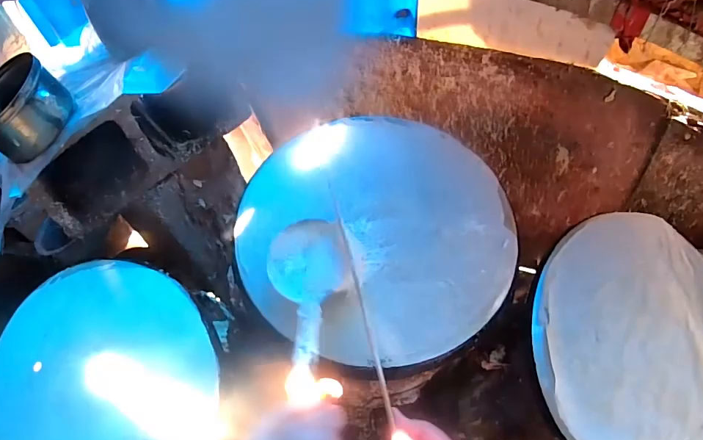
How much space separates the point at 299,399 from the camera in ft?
1.113

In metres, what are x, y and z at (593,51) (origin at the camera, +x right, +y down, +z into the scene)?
(0.394, -0.280, 0.618)

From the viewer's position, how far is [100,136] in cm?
63.2

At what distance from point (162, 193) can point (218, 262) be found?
0.245 m

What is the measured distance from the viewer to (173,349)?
48.7 centimetres

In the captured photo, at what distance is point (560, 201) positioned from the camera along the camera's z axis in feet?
3.074

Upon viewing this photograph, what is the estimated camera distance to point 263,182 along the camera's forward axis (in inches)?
24.36

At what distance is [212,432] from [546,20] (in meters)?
0.729

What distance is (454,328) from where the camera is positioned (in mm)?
514

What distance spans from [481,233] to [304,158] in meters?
0.260

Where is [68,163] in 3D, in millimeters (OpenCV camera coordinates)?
(-441, -104, 612)

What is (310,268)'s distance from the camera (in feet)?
1.703

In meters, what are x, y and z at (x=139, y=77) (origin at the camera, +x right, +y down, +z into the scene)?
(-0.259, -0.188, 0.506)

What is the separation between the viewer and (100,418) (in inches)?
17.41

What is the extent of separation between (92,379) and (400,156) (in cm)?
49.9

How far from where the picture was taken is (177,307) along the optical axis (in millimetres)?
514

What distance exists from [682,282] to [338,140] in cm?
54.2
